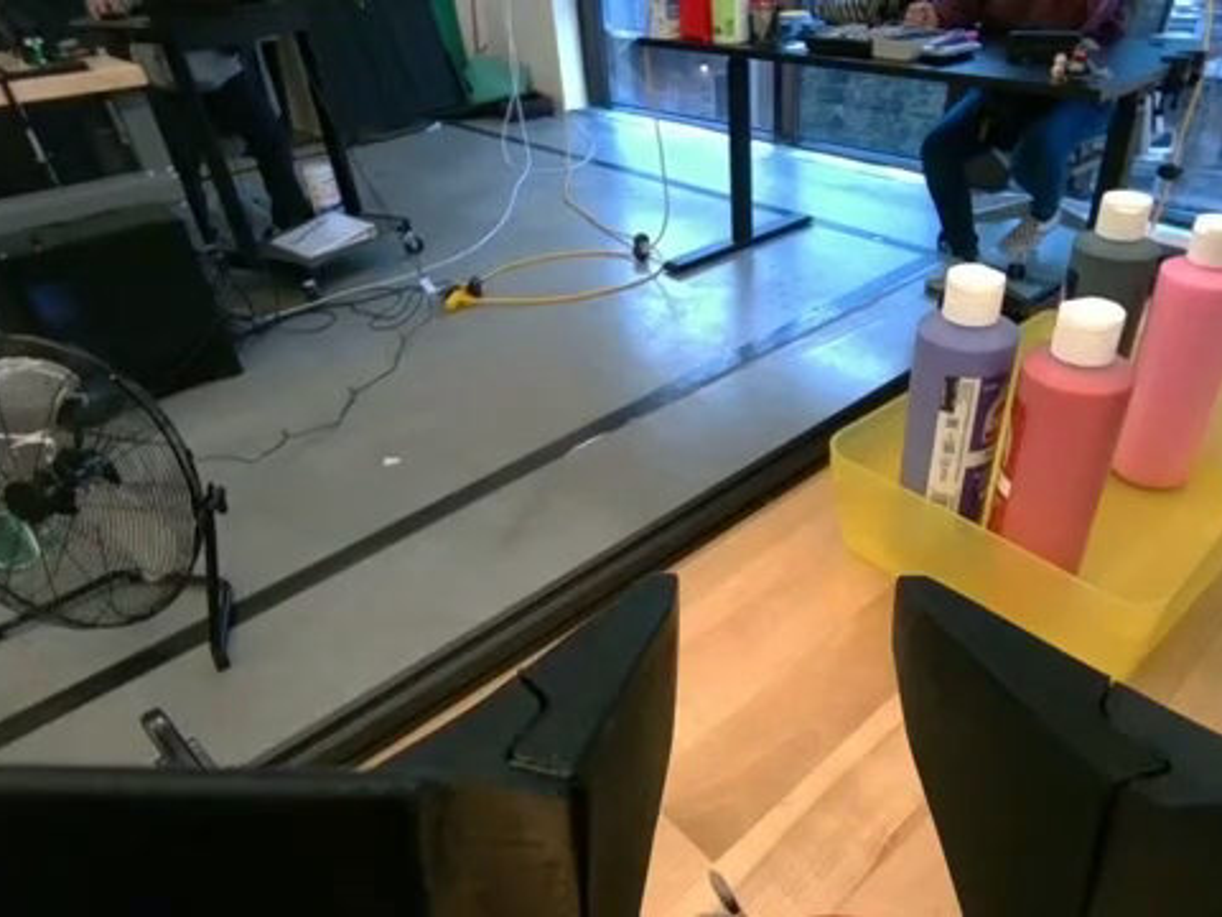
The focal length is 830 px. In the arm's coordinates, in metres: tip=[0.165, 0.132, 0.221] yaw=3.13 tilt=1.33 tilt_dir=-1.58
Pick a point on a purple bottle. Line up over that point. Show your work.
Purple bottle: at (961, 396)
Going straight down, the gripper lands: below the image
Offset right in the image ≈ 0.112 m
Offset up in the image ≈ 0.273 m
Image right, in the arm's axes = (cos(yaw), sin(yaw)) = (cos(3.13), sin(3.13)) = (-1.000, 0.012)
Image up, in the arm's axes = (-sin(yaw), cos(yaw)) = (-0.012, -1.000)
Move = offset right × image right + offset up × image up = 0.112 × (-1.000, 0.012) + 0.273 × (-0.012, -1.000) = (-0.115, -0.272) m
Goal = tip + move = (0.165, 0.132) + (-0.115, -0.272) = (0.050, -0.140) m
Distance to move = √((-0.115)² + (-0.272)²) = 0.295 m
Lined up already (within 0.02 m)? 0.295 ≥ 0.02, so no
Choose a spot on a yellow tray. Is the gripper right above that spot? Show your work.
Yellow tray: at (1027, 599)
Going straight down, the gripper lands: below the image
Offset right in the image ≈ 0.142 m
Offset up in the image ≈ 0.212 m
Image right, in the arm's axes = (cos(yaw), sin(yaw)) = (cos(3.13), sin(3.13)) = (-1.000, 0.012)
Image up, in the arm's axes = (-sin(yaw), cos(yaw)) = (-0.012, -1.000)
Move = offset right × image right + offset up × image up = 0.142 × (-1.000, 0.012) + 0.212 × (-0.012, -1.000) = (-0.145, -0.210) m
Goal = tip + move = (0.165, 0.132) + (-0.145, -0.210) = (0.020, -0.078) m
Distance to move = √((-0.145)² + (-0.210)²) = 0.255 m
Lined up (within 0.02 m)? 0.255 ≥ 0.02, so no
